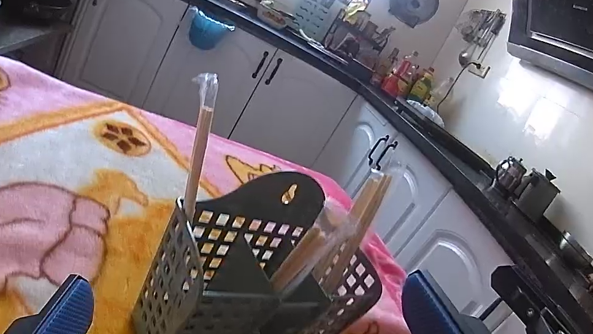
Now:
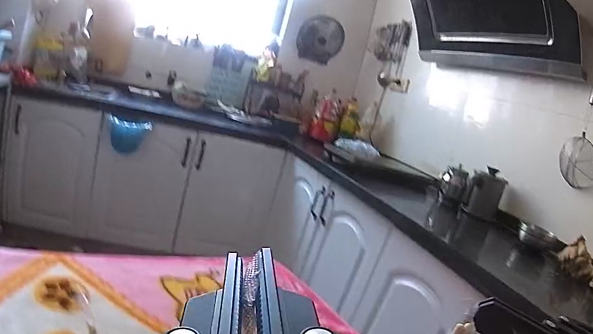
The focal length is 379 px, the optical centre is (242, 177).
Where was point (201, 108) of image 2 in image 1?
[284, 29]
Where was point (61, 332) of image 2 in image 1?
[114, 171]
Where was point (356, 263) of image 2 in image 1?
[402, 215]
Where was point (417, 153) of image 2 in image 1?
[479, 137]
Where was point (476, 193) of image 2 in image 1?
[528, 190]
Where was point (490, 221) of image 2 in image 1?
[534, 222]
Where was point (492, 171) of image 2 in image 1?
[548, 175]
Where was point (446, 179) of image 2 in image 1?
[504, 168]
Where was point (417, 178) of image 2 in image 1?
[476, 158]
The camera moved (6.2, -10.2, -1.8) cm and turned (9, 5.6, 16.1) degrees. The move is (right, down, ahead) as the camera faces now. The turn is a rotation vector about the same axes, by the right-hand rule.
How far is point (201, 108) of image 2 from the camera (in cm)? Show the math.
Match in image 1: (284, 29)
Lens distortion: too large to triangulate
Depth ≈ 188.9 cm
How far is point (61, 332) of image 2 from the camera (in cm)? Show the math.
Match in image 1: (114, 171)
Lens distortion: too large to triangulate
Depth ≈ 44.5 cm
